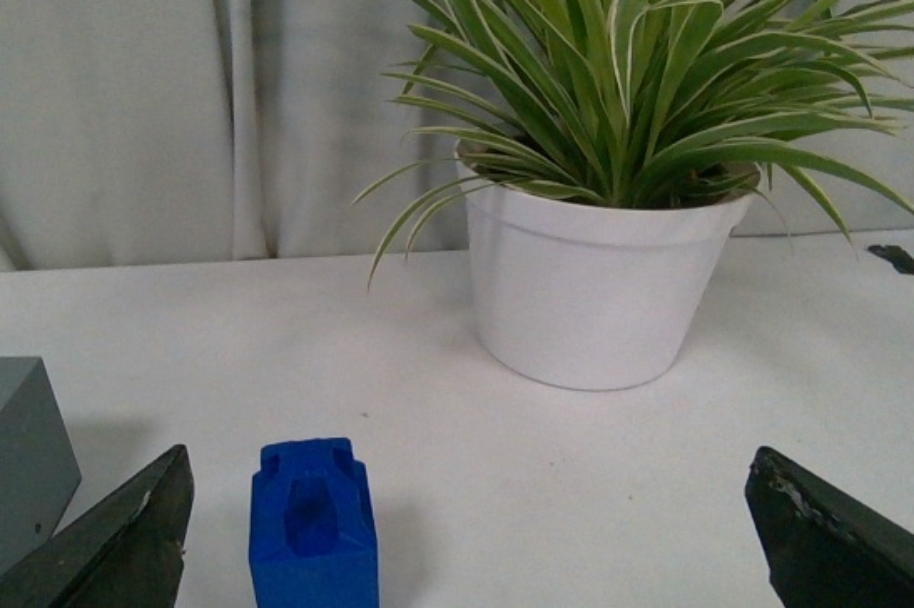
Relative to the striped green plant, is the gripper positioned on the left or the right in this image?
Left.
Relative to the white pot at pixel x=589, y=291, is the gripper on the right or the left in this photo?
Left.
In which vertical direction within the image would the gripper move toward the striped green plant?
Up.
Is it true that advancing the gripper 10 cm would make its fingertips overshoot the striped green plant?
Nope.
